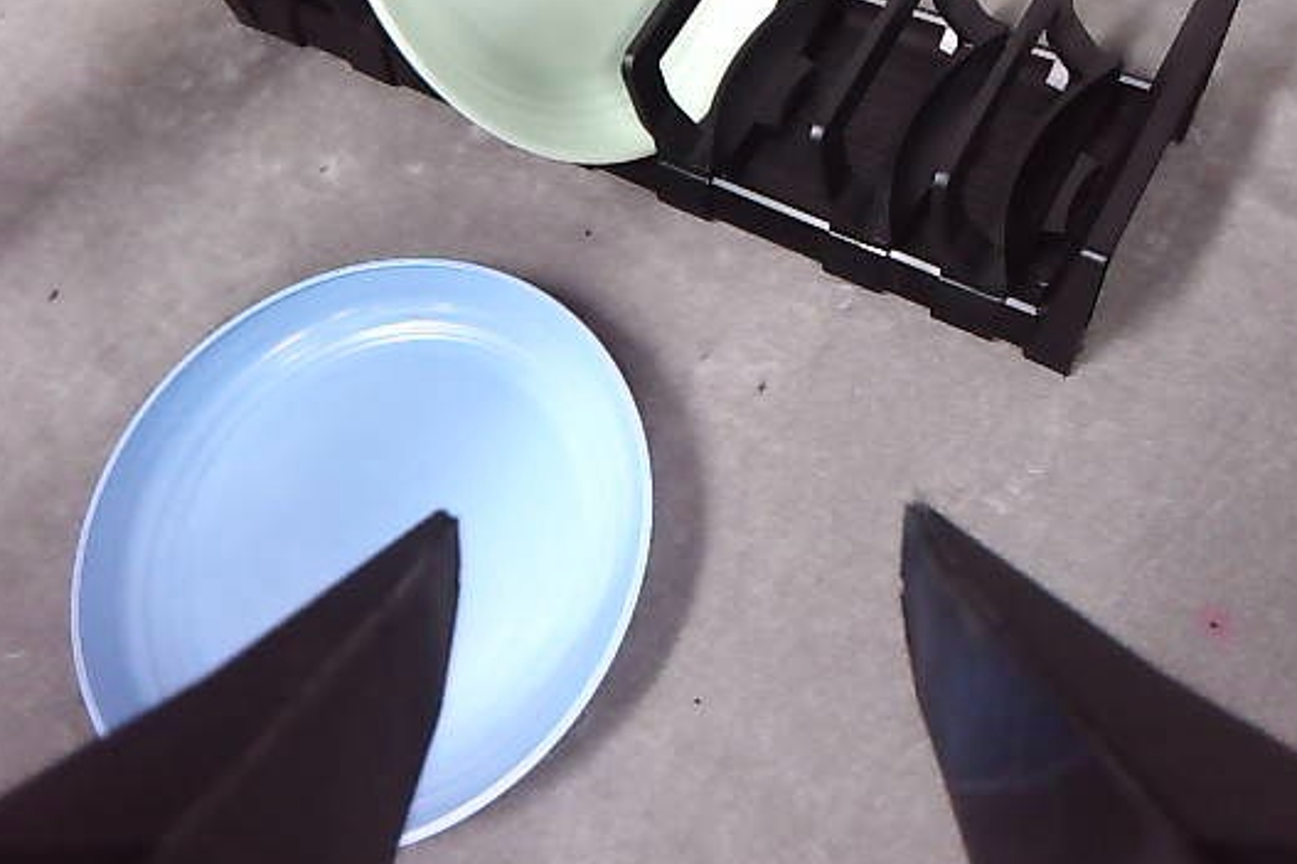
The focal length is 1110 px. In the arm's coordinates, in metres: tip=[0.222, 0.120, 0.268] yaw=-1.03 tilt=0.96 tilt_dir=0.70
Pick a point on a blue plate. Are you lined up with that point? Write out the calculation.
Blue plate: at (363, 518)
Where the gripper would land if it went straight down: (844, 830)
Error right in the image: about -0.159 m
Error up in the image: about 0.098 m
Image right, in the arm's axes = (cos(yaw), sin(yaw)) = (cos(-1.03), sin(-1.03)) = (0.515, -0.857)
Image up, in the arm's axes = (-sin(yaw), cos(yaw)) = (0.857, 0.515)
Move = error right * image right + error up * image up = -0.159 * (0.515, -0.857) + 0.098 * (0.857, 0.515) = (0.002, 0.187) m
Goal = tip + move = (0.222, 0.120) + (0.002, 0.187) = (0.224, 0.307) m
Distance to move = sqrt(0.002^2 + 0.187^2) = 0.187 m
Lined up (within 0.02 m)? 0.187 >= 0.02, so no
